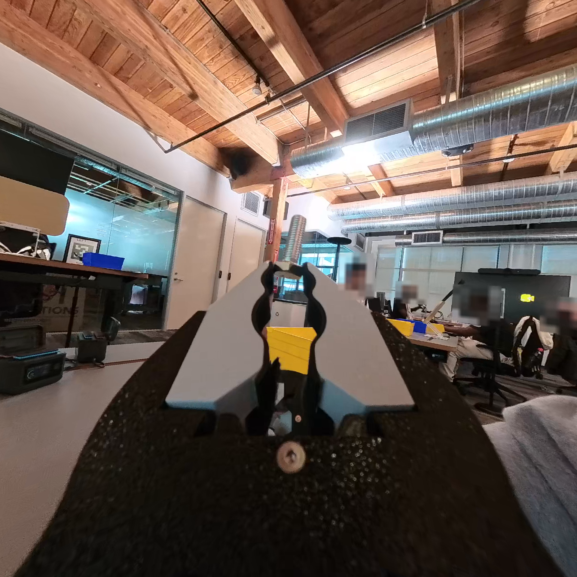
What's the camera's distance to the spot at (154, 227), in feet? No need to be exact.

Roughly 13 feet.

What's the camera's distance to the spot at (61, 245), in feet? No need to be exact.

Roughly 10 feet.

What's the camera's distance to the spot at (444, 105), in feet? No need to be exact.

Roughly 7 feet.

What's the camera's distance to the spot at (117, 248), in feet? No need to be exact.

Roughly 12 feet.

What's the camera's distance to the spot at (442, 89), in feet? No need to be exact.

Roughly 8 feet.

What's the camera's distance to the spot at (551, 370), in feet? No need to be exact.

Roughly 11 feet.

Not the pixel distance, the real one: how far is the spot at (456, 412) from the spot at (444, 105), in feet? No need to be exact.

Roughly 10 feet.

